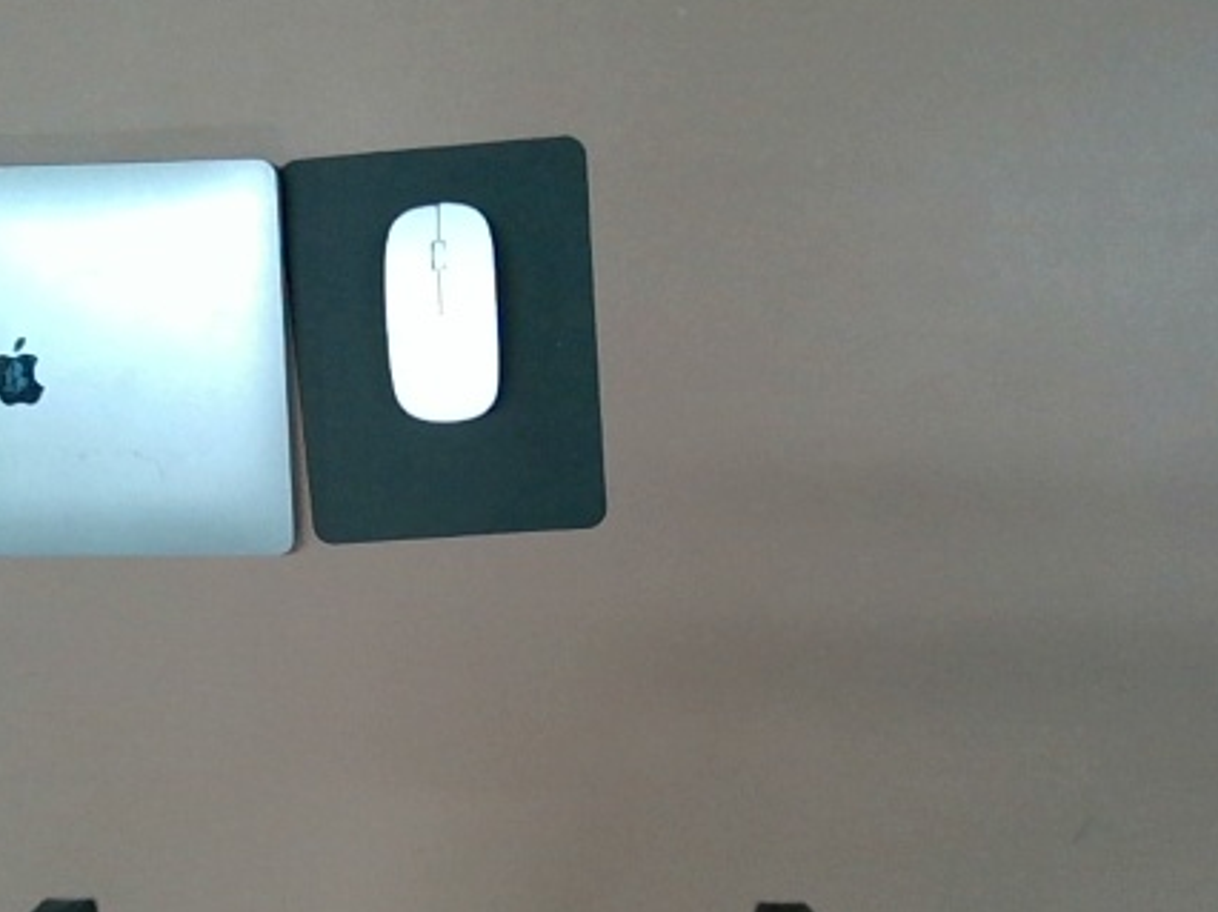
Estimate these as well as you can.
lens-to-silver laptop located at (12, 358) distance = 60.5 centimeters
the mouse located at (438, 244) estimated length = 11.4 centimeters
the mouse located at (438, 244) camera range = 58.3 centimeters
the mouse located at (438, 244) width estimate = 5.8 centimeters
